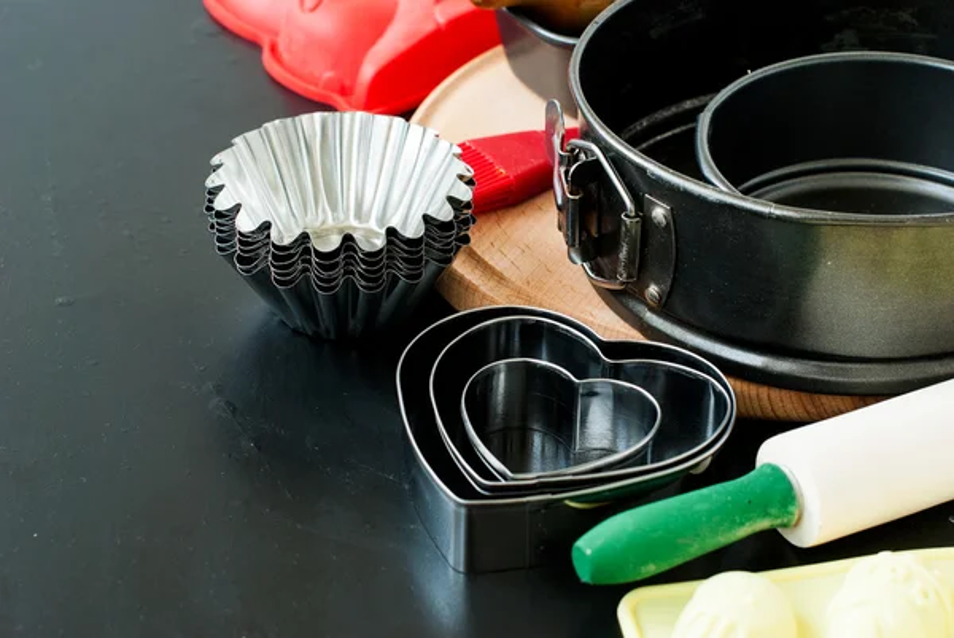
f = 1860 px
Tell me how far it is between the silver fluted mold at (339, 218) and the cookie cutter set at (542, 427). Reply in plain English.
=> Around 9.7cm.
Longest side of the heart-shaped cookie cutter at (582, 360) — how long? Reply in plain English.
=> 8.0cm or so.
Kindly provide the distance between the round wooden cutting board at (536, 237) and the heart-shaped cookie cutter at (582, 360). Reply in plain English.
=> The distance is about 7.2cm.
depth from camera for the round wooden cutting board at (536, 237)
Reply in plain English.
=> 55.9cm, roughly.
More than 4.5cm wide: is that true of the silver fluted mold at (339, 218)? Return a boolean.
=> True
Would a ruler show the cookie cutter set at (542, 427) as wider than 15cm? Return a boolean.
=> False
